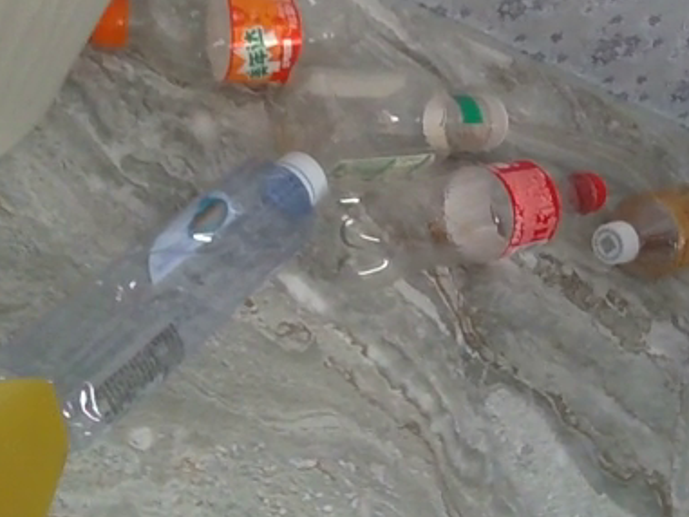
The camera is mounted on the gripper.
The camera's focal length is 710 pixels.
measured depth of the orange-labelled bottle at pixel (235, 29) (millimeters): 397
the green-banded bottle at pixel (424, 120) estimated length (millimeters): 162
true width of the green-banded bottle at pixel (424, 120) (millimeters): 71
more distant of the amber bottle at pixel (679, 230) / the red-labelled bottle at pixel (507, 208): amber bottle
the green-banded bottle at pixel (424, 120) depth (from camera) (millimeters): 479
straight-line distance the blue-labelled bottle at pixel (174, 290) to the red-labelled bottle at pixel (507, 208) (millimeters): 201
